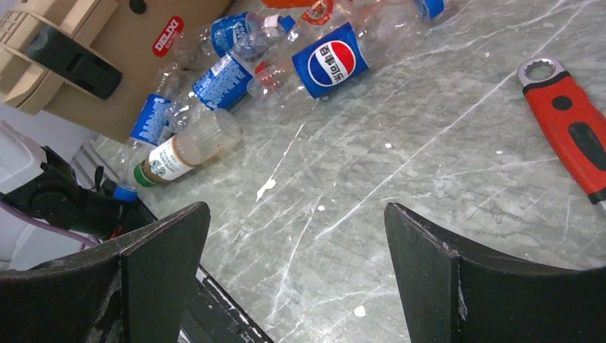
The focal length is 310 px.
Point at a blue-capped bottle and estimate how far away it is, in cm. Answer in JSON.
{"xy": [150, 133], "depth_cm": 48.1}
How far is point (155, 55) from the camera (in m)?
0.527
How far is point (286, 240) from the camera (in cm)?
33.3
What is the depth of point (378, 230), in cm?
28.9
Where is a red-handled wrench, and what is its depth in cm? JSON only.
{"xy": [571, 121], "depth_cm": 23.4}
